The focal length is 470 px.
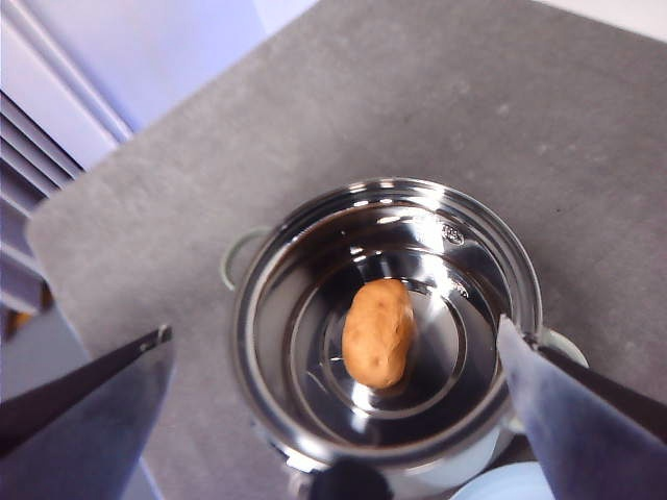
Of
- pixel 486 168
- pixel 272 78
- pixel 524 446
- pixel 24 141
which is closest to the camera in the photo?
pixel 524 446

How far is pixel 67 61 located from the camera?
47.22 inches

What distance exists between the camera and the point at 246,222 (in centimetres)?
60.7

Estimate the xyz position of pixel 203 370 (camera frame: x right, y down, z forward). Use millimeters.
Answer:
(-150, 133, 513)

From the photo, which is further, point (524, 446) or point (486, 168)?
point (486, 168)

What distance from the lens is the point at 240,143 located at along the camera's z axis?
0.687m

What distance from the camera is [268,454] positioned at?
1.480 feet

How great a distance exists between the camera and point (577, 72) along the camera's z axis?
0.603m

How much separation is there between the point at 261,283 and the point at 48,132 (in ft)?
4.046

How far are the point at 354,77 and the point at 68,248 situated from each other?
0.477 meters

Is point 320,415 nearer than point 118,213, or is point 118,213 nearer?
point 320,415

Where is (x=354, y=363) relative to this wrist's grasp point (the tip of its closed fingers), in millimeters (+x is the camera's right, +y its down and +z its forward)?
(11, 67, 247)

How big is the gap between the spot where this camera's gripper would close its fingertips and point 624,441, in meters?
0.071

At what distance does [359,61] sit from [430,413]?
53.6cm

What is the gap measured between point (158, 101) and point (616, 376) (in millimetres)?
1392

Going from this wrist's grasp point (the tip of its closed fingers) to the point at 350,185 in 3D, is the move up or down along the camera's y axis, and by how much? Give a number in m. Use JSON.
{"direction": "up", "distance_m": 0.081}

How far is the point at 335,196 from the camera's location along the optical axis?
411mm

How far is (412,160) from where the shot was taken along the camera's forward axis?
0.595 meters

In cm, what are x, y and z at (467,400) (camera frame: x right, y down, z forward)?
(10.4, 12.6, 39.0)

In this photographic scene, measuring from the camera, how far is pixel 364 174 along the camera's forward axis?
0.602m

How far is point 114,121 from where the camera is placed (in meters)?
1.361

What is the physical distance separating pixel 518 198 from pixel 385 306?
242 millimetres

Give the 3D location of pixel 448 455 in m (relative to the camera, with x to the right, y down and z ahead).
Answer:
(0.068, 0.132, 0.301)

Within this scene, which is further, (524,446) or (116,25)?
(116,25)

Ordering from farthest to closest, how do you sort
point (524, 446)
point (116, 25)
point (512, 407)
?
1. point (116, 25)
2. point (524, 446)
3. point (512, 407)

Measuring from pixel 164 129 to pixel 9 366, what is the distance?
3.863 feet

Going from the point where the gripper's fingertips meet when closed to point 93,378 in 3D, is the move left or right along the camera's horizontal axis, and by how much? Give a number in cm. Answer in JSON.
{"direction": "left", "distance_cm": 5.0}
